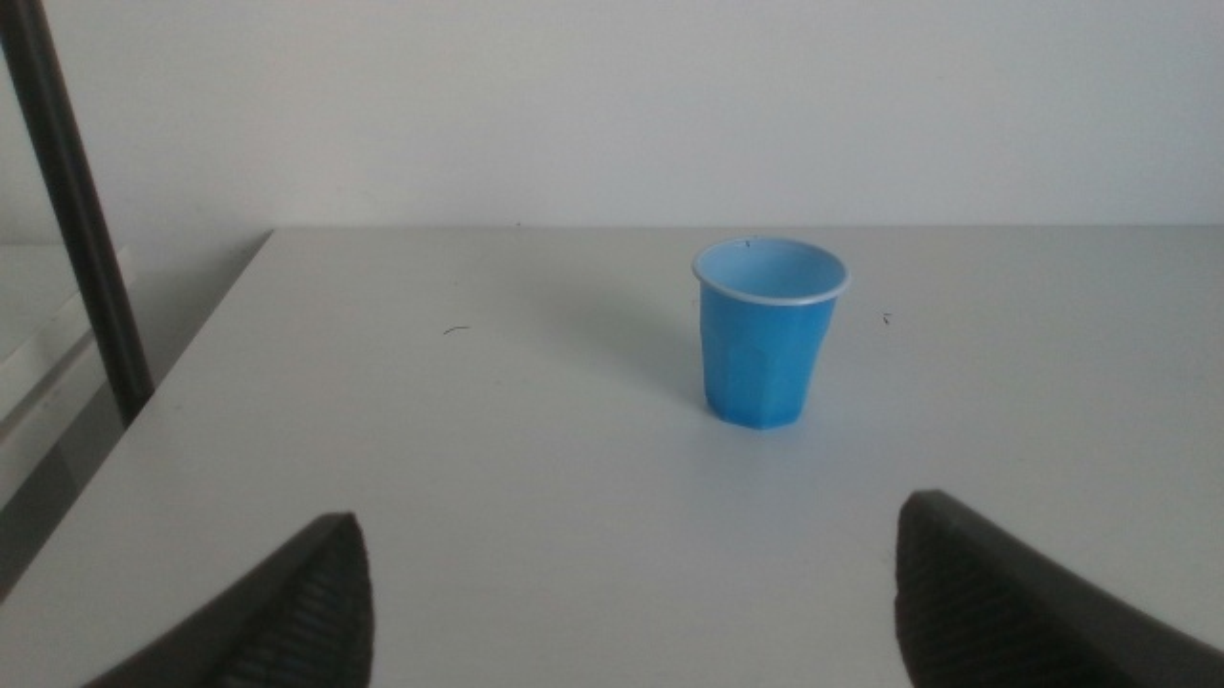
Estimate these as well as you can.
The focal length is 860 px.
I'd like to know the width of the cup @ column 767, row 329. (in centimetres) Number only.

5.7

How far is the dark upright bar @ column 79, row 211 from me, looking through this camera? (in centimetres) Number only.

39.5

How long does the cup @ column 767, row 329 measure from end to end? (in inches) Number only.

3.7

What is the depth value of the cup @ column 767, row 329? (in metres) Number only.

0.379

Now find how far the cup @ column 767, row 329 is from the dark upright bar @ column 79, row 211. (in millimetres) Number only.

316

